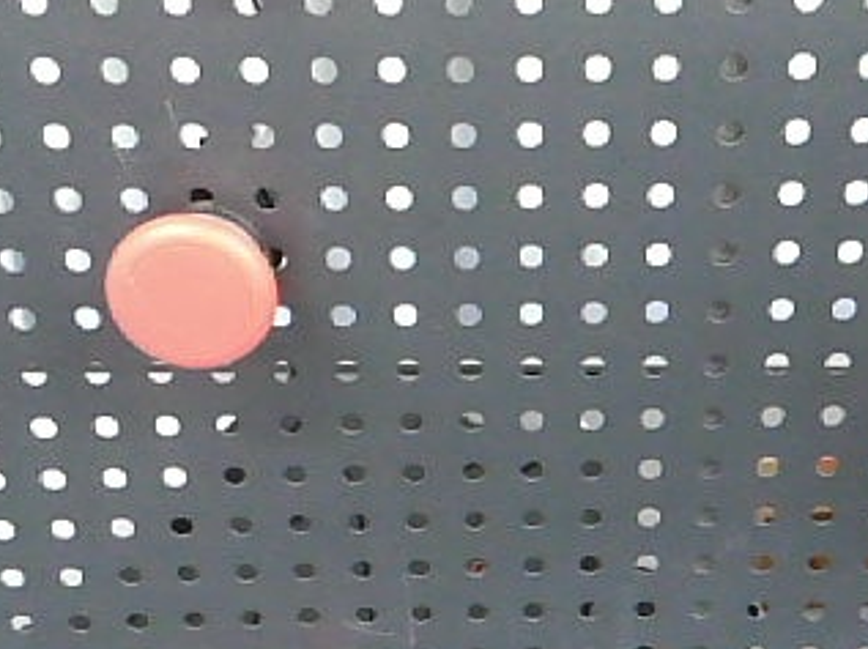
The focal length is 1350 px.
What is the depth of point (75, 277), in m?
0.332
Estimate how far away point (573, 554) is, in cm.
37.3
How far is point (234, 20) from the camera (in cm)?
30.5
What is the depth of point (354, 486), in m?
0.361
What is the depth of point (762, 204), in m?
0.326
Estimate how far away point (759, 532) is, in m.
0.369
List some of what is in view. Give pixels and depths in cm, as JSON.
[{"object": "black perforated pegboard panel", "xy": [332, 343], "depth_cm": 34.2}]
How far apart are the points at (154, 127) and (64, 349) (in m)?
0.066
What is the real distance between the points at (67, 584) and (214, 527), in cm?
4.7
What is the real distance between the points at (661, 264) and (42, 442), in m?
0.168
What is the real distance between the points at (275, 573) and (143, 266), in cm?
10.6
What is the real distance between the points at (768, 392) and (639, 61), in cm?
9.4
